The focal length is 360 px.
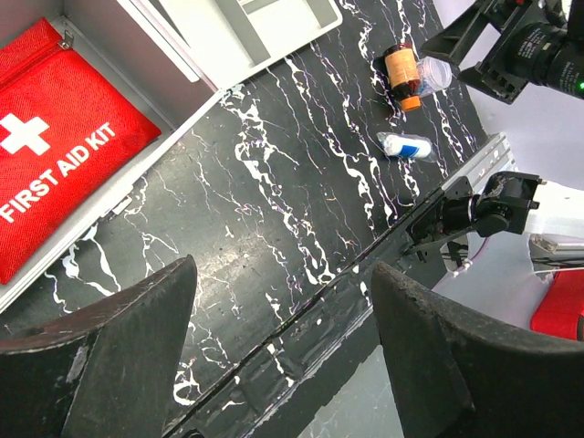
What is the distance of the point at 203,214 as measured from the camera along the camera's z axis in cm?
39.7

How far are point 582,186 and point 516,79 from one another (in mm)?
446

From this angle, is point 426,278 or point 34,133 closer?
point 34,133

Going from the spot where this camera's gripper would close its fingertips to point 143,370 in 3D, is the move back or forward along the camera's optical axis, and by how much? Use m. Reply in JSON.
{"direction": "back", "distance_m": 0.053}

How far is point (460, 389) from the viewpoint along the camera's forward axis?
0.234ft

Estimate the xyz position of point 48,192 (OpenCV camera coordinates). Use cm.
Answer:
(-19.2, -2.4, 28.8)

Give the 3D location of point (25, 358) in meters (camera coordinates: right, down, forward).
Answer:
(-0.039, 0.020, 0.053)

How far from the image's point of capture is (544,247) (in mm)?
805

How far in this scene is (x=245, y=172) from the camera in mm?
429

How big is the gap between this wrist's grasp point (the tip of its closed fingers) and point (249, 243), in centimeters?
27.8

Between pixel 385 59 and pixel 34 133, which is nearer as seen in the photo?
pixel 34 133

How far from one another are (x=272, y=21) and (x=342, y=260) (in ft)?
1.094

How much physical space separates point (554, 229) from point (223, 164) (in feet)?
1.472

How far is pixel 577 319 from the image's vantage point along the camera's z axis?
2.343 feet

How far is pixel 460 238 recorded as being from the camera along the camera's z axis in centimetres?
63.7

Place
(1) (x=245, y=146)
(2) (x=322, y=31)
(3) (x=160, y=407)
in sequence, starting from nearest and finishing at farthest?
1. (3) (x=160, y=407)
2. (1) (x=245, y=146)
3. (2) (x=322, y=31)

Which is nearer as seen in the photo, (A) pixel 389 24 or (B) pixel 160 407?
(B) pixel 160 407

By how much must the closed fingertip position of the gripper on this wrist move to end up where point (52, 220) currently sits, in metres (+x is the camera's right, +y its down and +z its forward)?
(-0.191, -0.020, 0.144)

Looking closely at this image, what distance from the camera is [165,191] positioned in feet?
1.235

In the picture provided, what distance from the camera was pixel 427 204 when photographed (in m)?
0.610

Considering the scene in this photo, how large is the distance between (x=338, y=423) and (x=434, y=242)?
31.3 centimetres

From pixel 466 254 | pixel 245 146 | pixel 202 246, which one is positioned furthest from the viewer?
pixel 466 254

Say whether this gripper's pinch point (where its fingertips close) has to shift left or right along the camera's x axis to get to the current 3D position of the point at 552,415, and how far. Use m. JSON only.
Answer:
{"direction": "right", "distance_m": 0.041}

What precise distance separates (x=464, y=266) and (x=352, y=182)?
297mm

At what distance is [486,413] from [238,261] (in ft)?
1.189

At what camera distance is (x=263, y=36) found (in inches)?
18.02

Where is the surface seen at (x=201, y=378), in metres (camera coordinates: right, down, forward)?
(-0.090, 0.167, 0.379)
